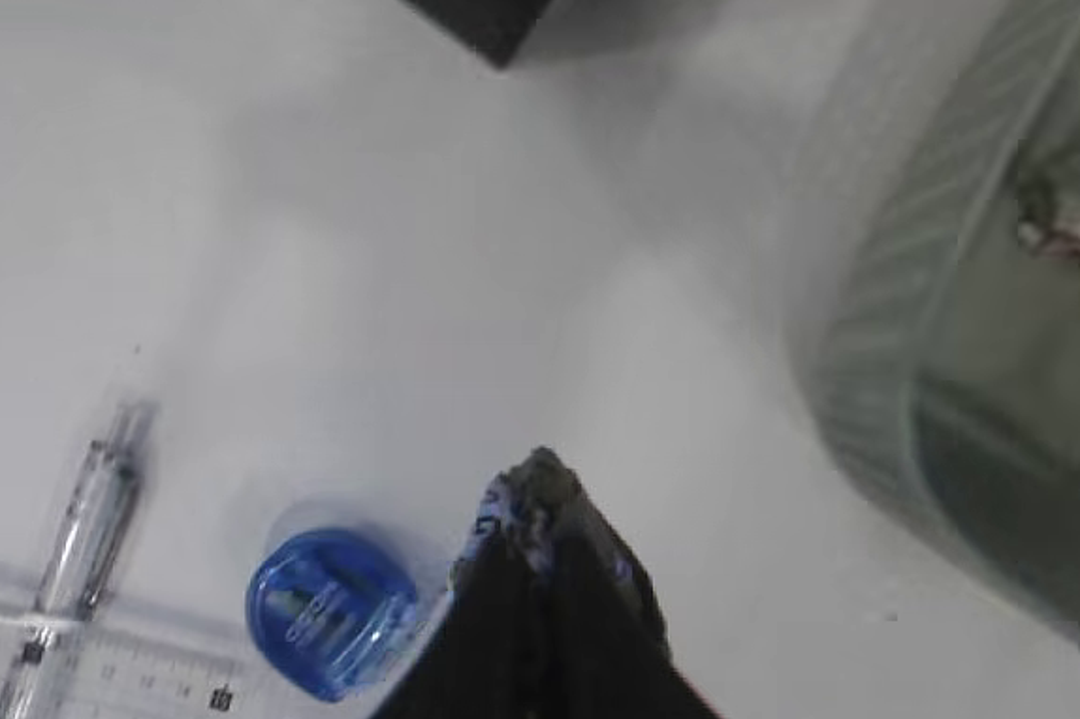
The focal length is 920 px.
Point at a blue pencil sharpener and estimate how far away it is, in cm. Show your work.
Position in the image: (333, 603)
Opposite edges: (274, 553), (389, 667)
Size in the image = √((389 − 274)² + (667 − 553)²) = 162 px
Real size ≈ 4.4 cm
Distance = focal length × real size ÷ size in the image = 920 × 4.4 ÷ 162 = 25.0 cm
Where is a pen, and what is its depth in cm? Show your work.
Position in the image: (98, 512)
Opposite edges: (23, 626), (74, 645)
Size in the image = √((74 − 23)² + (645 − 626)²) = 54 px
Real size ≈ 1.4 cm
Distance = focal length × real size ÷ size in the image = 920 × 1.4 ÷ 54 = 23.9 cm
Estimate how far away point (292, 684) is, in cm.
25.4
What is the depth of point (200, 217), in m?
0.252
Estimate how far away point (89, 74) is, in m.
0.250
